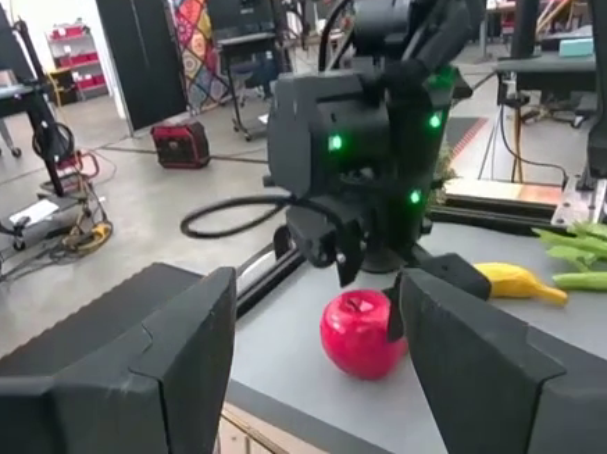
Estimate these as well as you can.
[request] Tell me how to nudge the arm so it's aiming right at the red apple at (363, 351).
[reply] right by 64 mm, down by 202 mm
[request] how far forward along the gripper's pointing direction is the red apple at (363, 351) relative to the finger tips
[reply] 237 mm
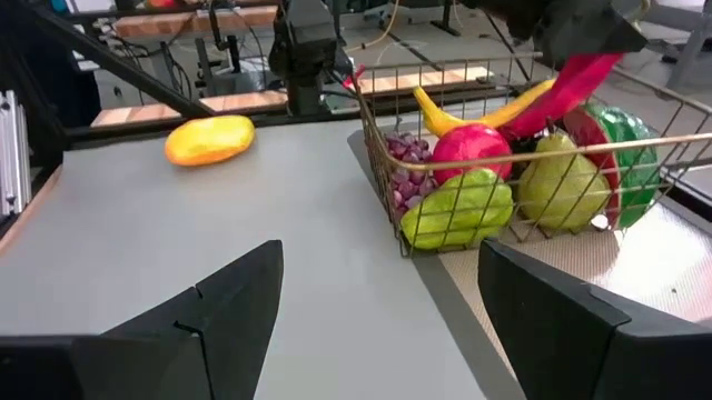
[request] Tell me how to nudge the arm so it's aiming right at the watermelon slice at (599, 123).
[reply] right by 210 mm, up by 4 mm
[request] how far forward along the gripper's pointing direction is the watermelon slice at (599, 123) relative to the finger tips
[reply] 230 mm
